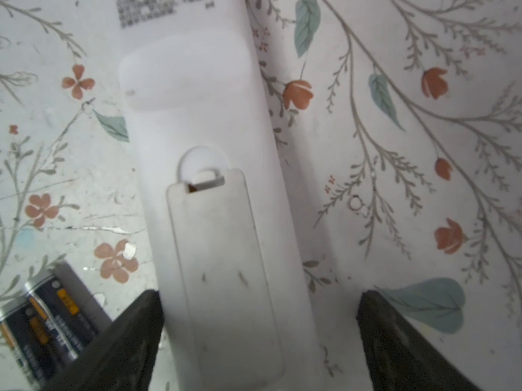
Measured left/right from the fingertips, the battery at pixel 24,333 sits 8.6 cm to the left.
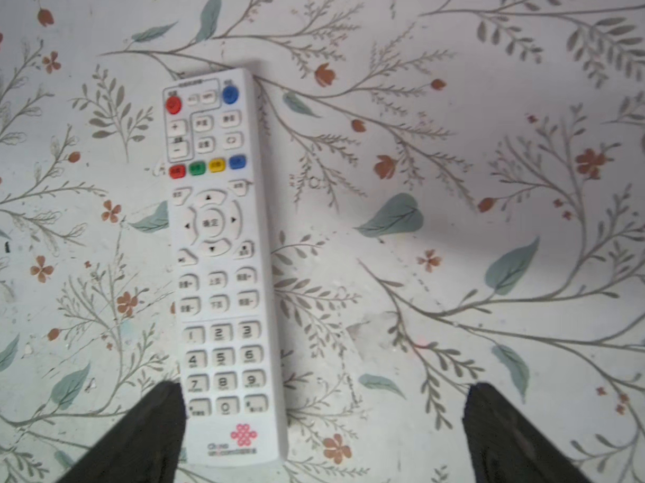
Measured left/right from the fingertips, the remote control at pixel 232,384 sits 4.3 cm to the left.
